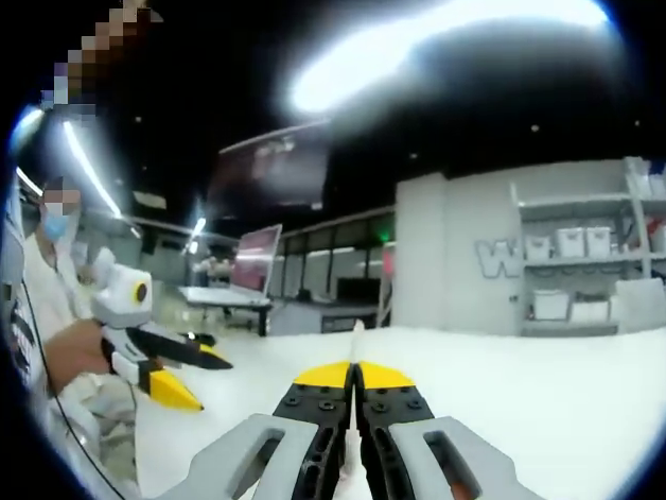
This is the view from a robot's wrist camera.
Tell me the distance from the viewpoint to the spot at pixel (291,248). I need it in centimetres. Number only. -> 511
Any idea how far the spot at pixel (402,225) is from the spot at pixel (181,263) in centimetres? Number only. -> 443
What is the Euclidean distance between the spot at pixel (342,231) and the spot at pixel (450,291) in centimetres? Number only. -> 238
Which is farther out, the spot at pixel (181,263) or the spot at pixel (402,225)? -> spot at pixel (181,263)
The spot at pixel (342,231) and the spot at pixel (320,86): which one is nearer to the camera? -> spot at pixel (320,86)
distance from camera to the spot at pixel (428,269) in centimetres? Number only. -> 266
